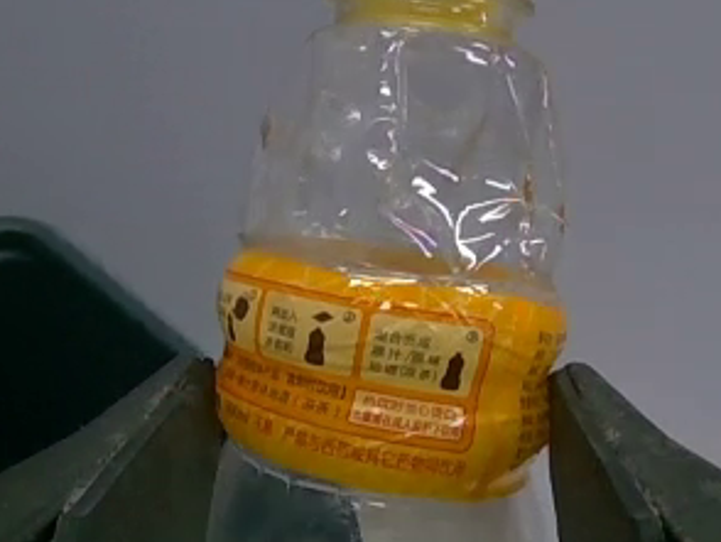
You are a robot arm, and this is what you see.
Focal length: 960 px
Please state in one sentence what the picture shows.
The picture shows a transparent plastic bottle with an orange-yellow printed label between the dark fingers of a gripper, with a dark object at the left and a plain greyish background.
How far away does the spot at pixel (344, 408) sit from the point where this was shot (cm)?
~12.9 centimeters
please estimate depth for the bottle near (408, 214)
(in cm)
~13.6 centimeters
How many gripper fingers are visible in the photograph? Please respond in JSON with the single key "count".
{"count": 2}
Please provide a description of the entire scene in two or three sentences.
A clear plastic bottle with an orange-yellow label bearing printed text and small diagrams is positioned between two dark gripper fingers. The bottle appears to be empty in its visible upper part, and its transparent surface reflects bright highlights. A dark container-like object with a rounded corner is visible at the left, against a plain greyish background.
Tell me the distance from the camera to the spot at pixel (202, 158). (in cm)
~56.6 centimeters
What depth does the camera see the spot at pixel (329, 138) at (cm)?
~14.4 centimeters
